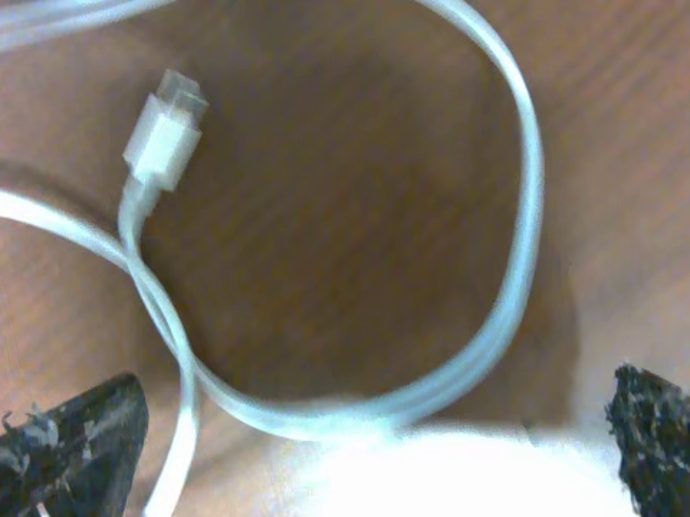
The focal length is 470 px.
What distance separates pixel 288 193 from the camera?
0.378 feet

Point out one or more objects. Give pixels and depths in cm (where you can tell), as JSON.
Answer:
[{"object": "white cable", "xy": [525, 185]}, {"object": "small plug", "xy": [163, 128], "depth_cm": 11.4}]

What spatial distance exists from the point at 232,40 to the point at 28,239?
0.245 feet

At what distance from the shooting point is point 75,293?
126 mm

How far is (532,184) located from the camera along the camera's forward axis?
106 mm

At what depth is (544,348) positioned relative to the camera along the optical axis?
0.108 metres

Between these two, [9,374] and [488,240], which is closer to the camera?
[488,240]

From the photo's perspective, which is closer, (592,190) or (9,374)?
(592,190)

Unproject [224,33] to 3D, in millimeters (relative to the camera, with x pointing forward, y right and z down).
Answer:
(115, -29, -55)

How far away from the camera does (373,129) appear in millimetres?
111

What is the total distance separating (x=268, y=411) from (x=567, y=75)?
109mm

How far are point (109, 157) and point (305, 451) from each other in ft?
0.295

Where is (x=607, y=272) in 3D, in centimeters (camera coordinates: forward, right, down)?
(10.5, 6.1, 0.3)

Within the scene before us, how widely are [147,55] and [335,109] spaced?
5.0cm

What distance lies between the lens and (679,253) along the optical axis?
0.102 metres

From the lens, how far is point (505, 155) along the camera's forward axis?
10.7 cm

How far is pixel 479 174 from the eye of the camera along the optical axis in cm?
10.8
